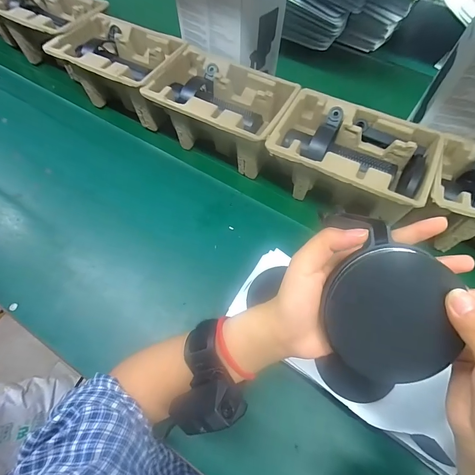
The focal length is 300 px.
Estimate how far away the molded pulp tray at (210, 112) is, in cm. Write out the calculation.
Endpoints: (140, 89), (264, 145)
Real size ~ 23.9 cm
Apparent size = sqrt((264 - 140)**2 + (145 - 89)**2) = 136 px
Distance from the camera = focal length * real size / apparent size = 300 * 23.9 / 136 = 52.7 cm
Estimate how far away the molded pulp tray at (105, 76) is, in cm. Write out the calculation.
Endpoints: (42, 47), (185, 43)
Real size ~ 28.0 cm
Apparent size = sqrt((185 - 42)**2 + (47 - 43)**2) = 143 px
Distance from the camera = focal length * real size / apparent size = 300 * 28.0 / 143 = 58.7 cm
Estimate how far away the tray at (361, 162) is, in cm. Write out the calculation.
Endpoints: (270, 134), (431, 187)
Real size ~ 27.2 cm
Apparent size = sqrt((431 - 270)**2 + (187 - 134)**2) = 169 px
Distance from the camera = focal length * real size / apparent size = 300 * 27.2 / 169 = 48.3 cm
